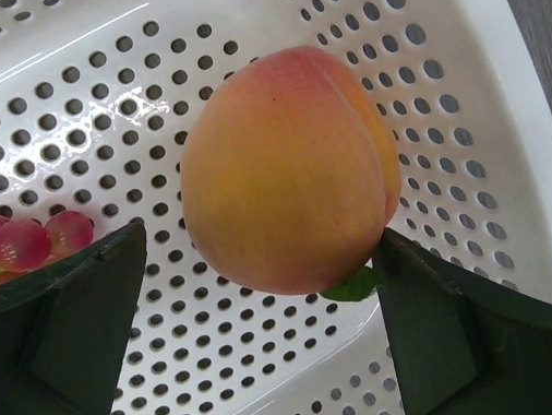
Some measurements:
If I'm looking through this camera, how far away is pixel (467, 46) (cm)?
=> approximately 10.6 centimetres
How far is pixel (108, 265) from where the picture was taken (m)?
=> approximately 0.115 metres
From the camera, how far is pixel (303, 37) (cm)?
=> approximately 16.0 centimetres
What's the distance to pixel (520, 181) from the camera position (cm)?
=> approximately 11.9 centimetres
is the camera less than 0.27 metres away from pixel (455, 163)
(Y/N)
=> Y
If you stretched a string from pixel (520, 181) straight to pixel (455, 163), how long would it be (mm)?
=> approximately 20 millimetres
